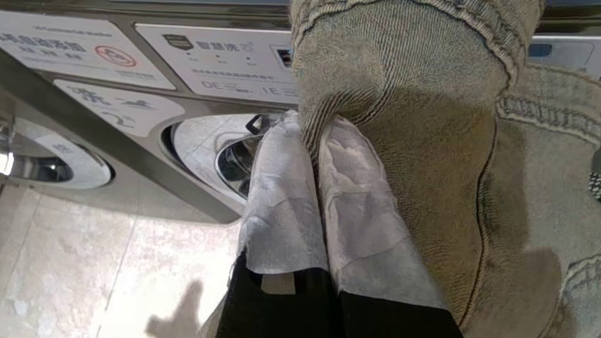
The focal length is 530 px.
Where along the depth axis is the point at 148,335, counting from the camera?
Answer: 1.30 metres.
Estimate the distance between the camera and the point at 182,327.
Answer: 1.28 metres.
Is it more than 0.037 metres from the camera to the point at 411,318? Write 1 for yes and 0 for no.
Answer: 1
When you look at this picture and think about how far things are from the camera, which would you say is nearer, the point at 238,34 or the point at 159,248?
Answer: The point at 238,34.
